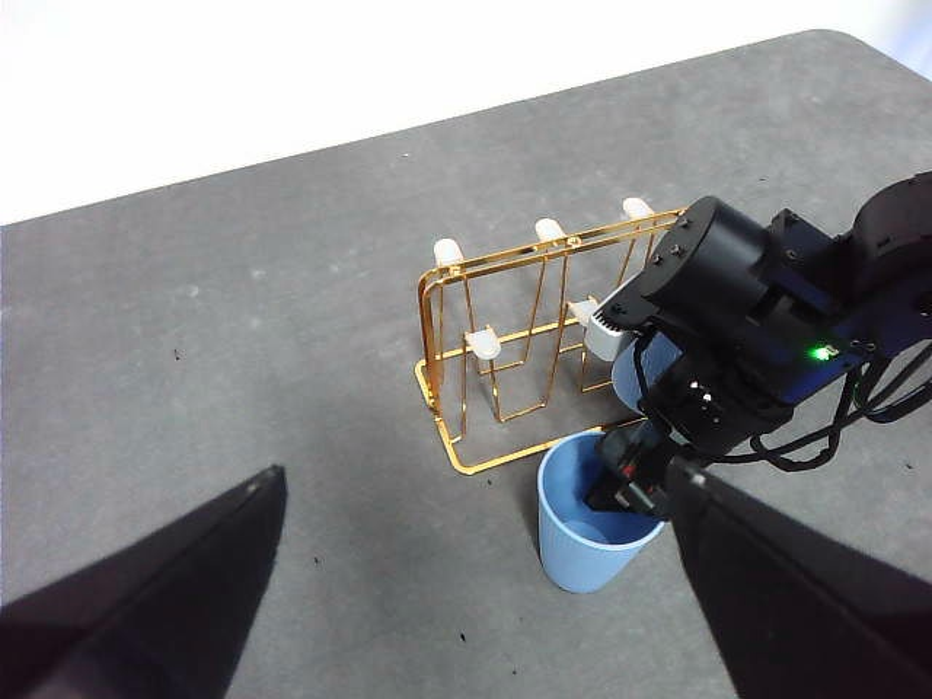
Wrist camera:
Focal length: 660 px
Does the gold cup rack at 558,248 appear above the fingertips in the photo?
Yes.

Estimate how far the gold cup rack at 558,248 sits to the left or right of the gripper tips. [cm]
5.9 centimeters to the right.

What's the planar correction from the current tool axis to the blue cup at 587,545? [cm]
6.7 centimeters to the right, 17.8 centimeters down.

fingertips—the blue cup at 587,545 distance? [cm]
Approx. 29.0 centimeters.

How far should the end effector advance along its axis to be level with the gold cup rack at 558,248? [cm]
Approx. 36.0 centimeters.

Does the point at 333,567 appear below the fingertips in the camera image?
Yes.

